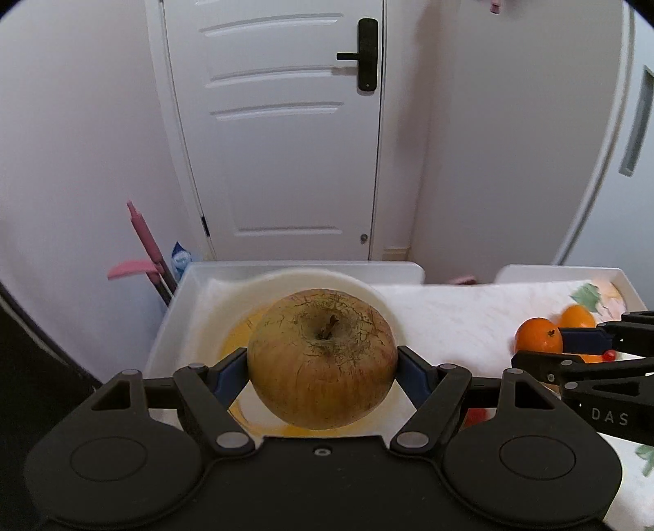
Please tell me the depth of pixel [269, 458] as seen from the camera.
a: 4.3 inches b: 2.2 inches
b: 2.2 inches
camera to pixel [208, 404] distance pls
a: 4.3 inches b: 2.0 inches c: 3.0 inches
c: 3.0 inches
Give the range difference of pixel [398, 244] relative to pixel [535, 473].
a: 31.8 inches b: 156.8 inches c: 54.2 inches d: 92.1 inches
c: 54.2 inches
For this photo, is pixel [509, 98] or pixel [411, 378] closer to the camera?
a: pixel [411, 378] b: pixel [509, 98]
a: pixel [411, 378]
How far does the camera sit from pixel [540, 169]?
a: 16.8 inches b: 4.6 inches c: 8.7 inches
a: 16.8 inches
Tell me how far it is between pixel [535, 473] and pixel [269, 458].
a: 2.2 inches b: 8.9 inches c: 1.1 inches d: 4.4 inches
a: 2.2 inches
